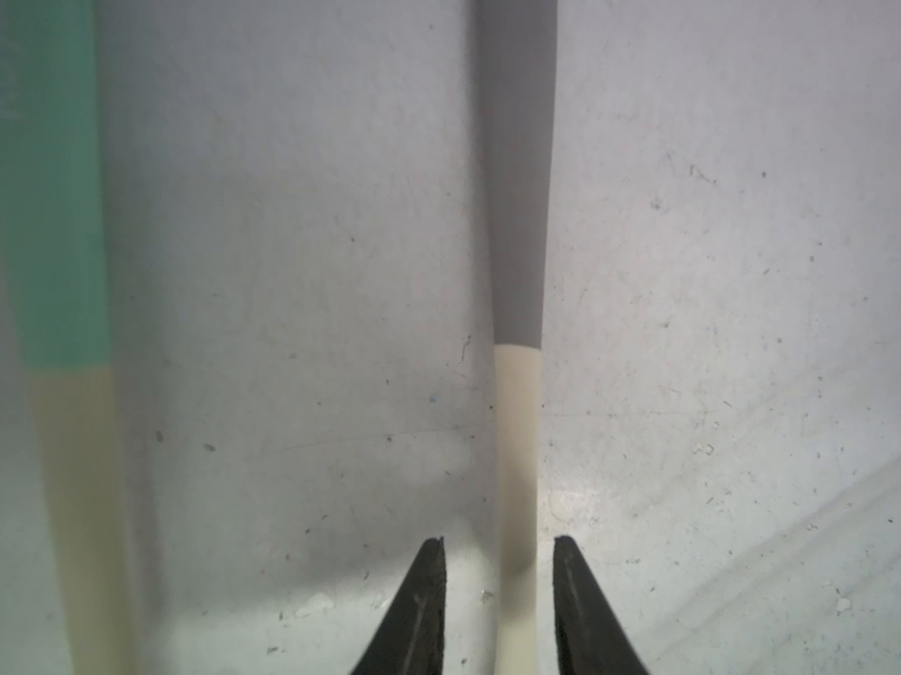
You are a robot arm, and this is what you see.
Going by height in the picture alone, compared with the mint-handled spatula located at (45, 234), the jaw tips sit lower.
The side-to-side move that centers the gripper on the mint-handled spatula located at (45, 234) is 8.4 cm to the left.
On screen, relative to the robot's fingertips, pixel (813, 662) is lower.
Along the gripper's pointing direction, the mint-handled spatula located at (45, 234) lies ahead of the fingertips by 1.0 cm.
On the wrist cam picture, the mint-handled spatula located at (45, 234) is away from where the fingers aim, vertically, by 7.2 cm up.
